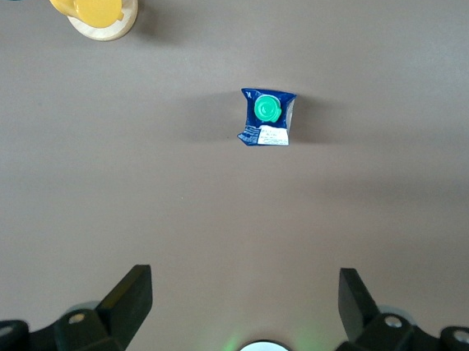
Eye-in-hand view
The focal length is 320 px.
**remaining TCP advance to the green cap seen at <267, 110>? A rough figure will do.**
24 cm.

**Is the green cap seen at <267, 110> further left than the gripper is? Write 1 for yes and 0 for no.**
0

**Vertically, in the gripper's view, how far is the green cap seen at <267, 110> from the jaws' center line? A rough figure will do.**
11 cm up.

